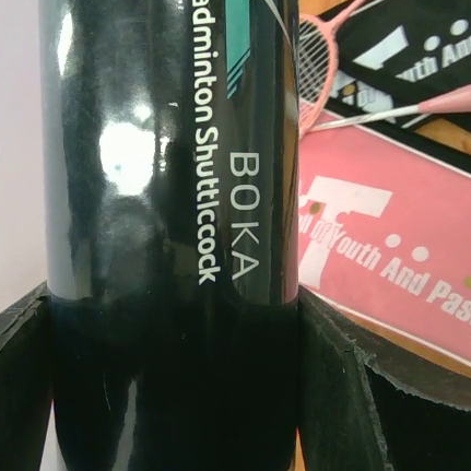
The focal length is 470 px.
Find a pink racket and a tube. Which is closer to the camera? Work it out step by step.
Pink racket: at (317, 49), depth: about 50.4 cm
Tube: at (169, 90), depth: about 9.6 cm
Depths: 9.6 < 50.4
Answer: tube
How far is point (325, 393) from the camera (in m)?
0.110
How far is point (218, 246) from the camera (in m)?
0.100
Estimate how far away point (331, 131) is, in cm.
46.6
